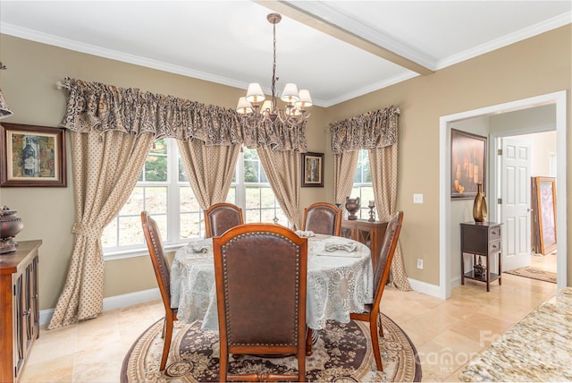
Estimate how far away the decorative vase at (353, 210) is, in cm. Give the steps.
Edge pixels: (352, 198), (352, 220)
Physical size ≈ 30.8 cm
Size in pixels = 220 - 198 = 22 px
Focal length ≈ 290 px
Distance from the camera = focal length · physical size / size in pixels = 290 · 30.8 / 22 = 406.0 cm
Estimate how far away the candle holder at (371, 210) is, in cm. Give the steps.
Edge pixels: (371, 200), (372, 221)
Physical size ≈ 29.8 cm
Size in pixels = √((372 - 371)² + (221 - 200)²) = 21 px
Distance from the camera = focal length · physical size / size in pixels = 290 · 29.8 / 21 = 411.5 cm
